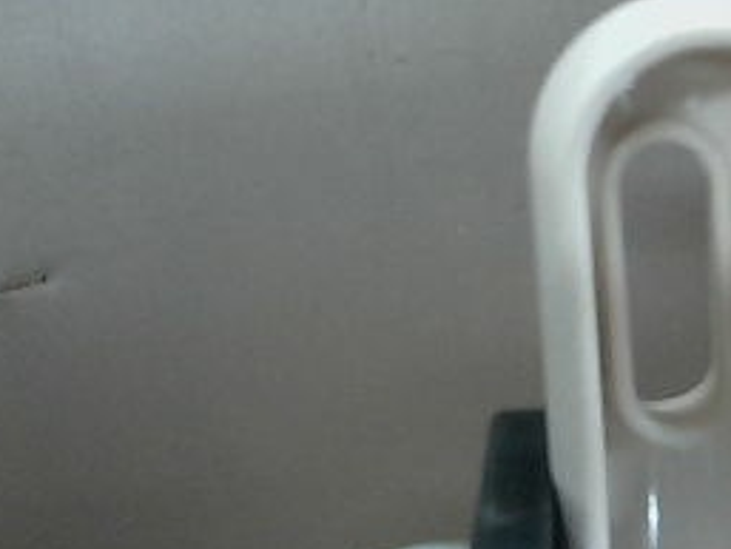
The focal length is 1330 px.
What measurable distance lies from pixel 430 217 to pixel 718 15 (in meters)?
0.130

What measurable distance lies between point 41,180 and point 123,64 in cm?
2.6

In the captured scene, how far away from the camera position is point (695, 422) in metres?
0.148

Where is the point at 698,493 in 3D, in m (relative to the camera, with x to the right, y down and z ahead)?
(0.038, 0.025, 0.151)

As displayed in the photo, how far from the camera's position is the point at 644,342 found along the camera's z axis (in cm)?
23.8

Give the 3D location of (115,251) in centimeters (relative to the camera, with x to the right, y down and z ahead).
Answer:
(-4.5, -0.5, 25.4)

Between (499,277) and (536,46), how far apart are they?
0.043 m

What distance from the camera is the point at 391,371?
0.826 feet

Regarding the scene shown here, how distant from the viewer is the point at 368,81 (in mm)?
245

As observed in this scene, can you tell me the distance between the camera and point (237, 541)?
0.259 meters

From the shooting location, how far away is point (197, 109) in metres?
0.249

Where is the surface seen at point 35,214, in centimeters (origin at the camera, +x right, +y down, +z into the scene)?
(-5.9, -1.1, 25.4)

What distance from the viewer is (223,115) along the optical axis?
0.248 m

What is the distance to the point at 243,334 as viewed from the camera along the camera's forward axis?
25.3 centimetres

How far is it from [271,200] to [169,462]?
0.052 metres

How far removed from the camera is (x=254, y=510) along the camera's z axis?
25.8 cm

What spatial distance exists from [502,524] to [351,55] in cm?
13.3

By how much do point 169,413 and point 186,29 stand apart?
7.0 centimetres
